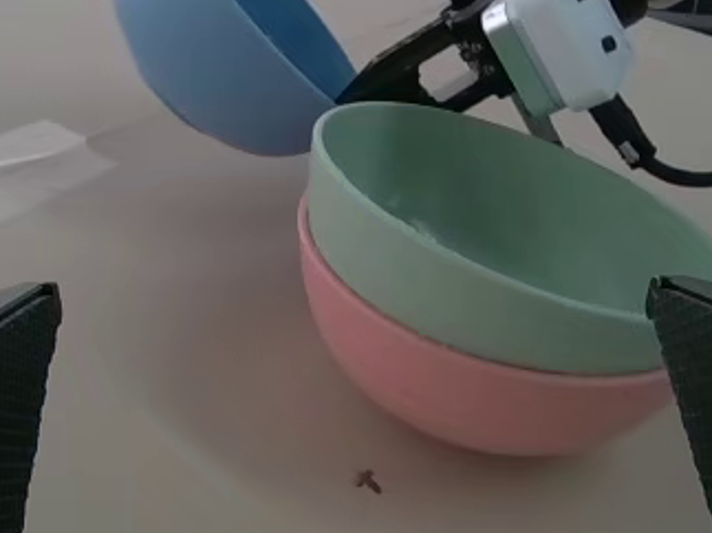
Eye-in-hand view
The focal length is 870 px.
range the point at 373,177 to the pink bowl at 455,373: 10.4 cm
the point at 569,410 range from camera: 24.4 cm
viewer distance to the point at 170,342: 30.4 cm
